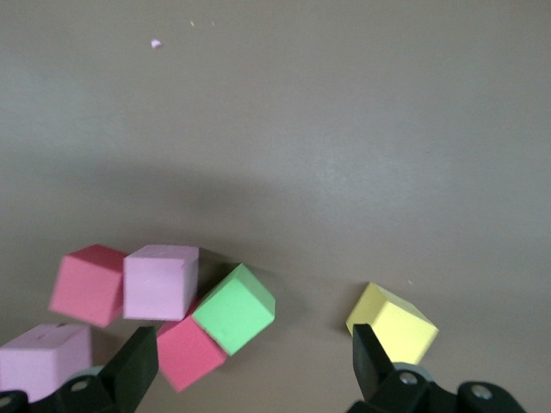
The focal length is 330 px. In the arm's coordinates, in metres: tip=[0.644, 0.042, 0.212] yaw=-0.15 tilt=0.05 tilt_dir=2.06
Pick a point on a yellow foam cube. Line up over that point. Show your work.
Yellow foam cube: pixel (405, 331)
Going straight down, the gripper lands at: (272, 245)
Error right in the picture ≈ 0.130 m
Error up in the picture ≈ -0.075 m
Picture right, in the arm's axes = (cos(yaw), sin(yaw)) = (cos(-0.15), sin(-0.15)) = (0.989, -0.149)
Picture up, in the arm's axes = (-sin(yaw), cos(yaw)) = (0.149, 0.989)
Move = error right · picture right + error up · picture up = 0.130 · (0.989, -0.149) + (-0.075) · (0.149, 0.989) = (0.117, -0.094) m
Goal = tip + move = (0.644, 0.042) + (0.117, -0.094) = (0.761, -0.052) m
Length of the move = √(0.117² + (-0.094)²) = 0.150 m
Lined up before moving (within 0.02 m)? 0.150 ≥ 0.02, so no
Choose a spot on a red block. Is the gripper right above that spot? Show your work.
Red block: pixel (190, 354)
Going straight down, the gripper lands at: (272, 245)
Error right in the picture ≈ -0.081 m
Error up in the picture ≈ -0.098 m
Picture right, in the arm's axes = (cos(yaw), sin(yaw)) = (cos(-0.15), sin(-0.15)) = (0.989, -0.149)
Picture up, in the arm's axes = (-sin(yaw), cos(yaw)) = (0.149, 0.989)
Move = error right · picture right + error up · picture up = -0.081 · (0.989, -0.149) + (-0.098) · (0.149, 0.989) = (-0.095, -0.085) m
Goal = tip + move = (0.644, 0.042) + (-0.095, -0.085) = (0.549, -0.043) m
Length of the move = √((-0.095)² + (-0.085)²) = 0.127 m
Lined up (within 0.02 m)? 0.127 ≥ 0.02, so no
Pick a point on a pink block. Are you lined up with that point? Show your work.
Pink block: pixel (89, 284)
Going straight down, the gripper lands at: (272, 245)
Error right in the picture ≈ -0.181 m
Error up in the picture ≈ -0.026 m
Picture right, in the arm's axes = (cos(yaw), sin(yaw)) = (cos(-0.15), sin(-0.15)) = (0.989, -0.149)
Picture up, in the arm's axes = (-sin(yaw), cos(yaw)) = (0.149, 0.989)
Move = error right · picture right + error up · picture up = -0.181 · (0.989, -0.149) + (-0.026) · (0.149, 0.989) = (-0.183, 0.001) m
Goal = tip + move = (0.644, 0.042) + (-0.183, 0.001) = (0.461, 0.043) m
Length of the move = √((-0.183)² + 0.001²) = 0.183 m
Lined up (within 0.02 m)? 0.183 ≥ 0.02, so no
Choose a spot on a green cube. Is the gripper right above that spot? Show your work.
Green cube: pixel (238, 309)
Going straight down, the gripper lands at: (272, 245)
Error right in the picture ≈ -0.033 m
Error up in the picture ≈ -0.051 m
Picture right, in the arm's axes = (cos(yaw), sin(yaw)) = (cos(-0.15), sin(-0.15)) = (0.989, -0.149)
Picture up, in the arm's axes = (-sin(yaw), cos(yaw)) = (0.149, 0.989)
Move = error right · picture right + error up · picture up = -0.033 · (0.989, -0.149) + (-0.051) · (0.149, 0.989) = (-0.040, -0.046) m
Goal = tip + move = (0.644, 0.042) + (-0.040, -0.046) = (0.604, -0.004) m
Length of the move = √((-0.040)² + (-0.046)²) = 0.061 m
Lined up (within 0.02 m)? 0.061 ≥ 0.02, so no
